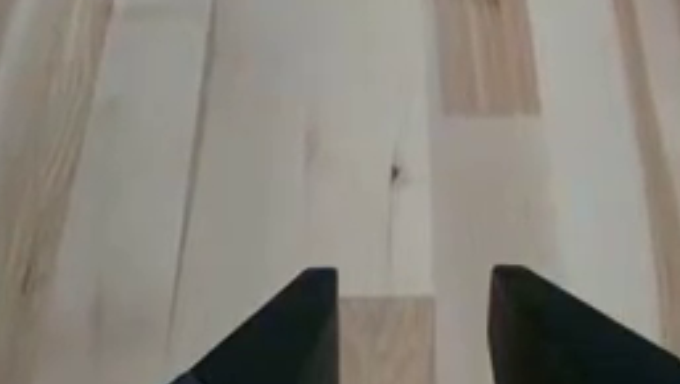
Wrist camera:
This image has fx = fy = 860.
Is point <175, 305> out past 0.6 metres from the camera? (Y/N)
N
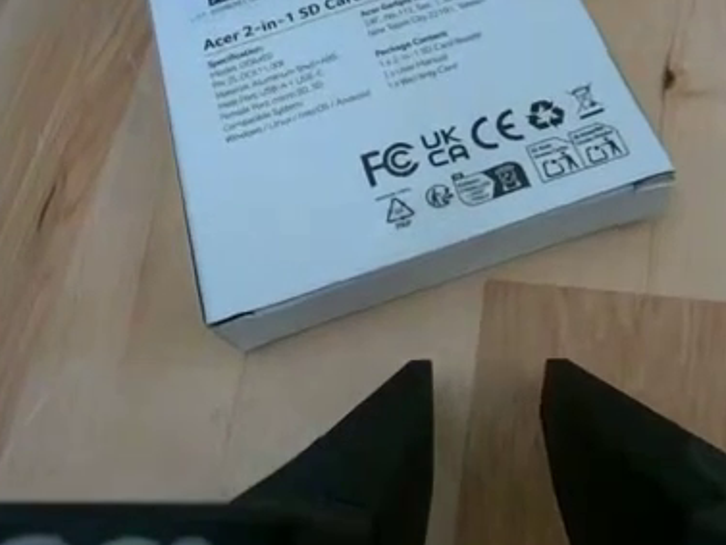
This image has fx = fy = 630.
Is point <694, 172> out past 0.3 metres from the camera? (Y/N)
N
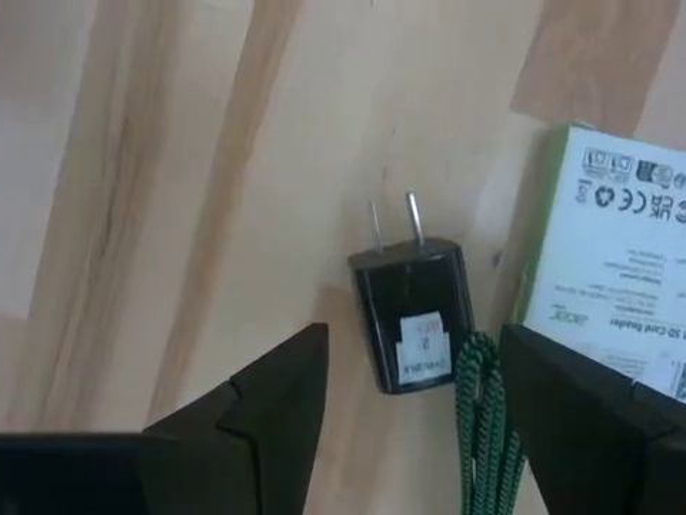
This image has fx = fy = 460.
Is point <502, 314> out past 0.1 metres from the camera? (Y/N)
Y
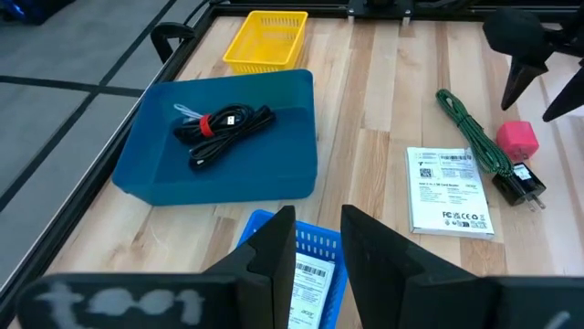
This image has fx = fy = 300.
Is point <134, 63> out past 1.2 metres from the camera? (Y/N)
Y
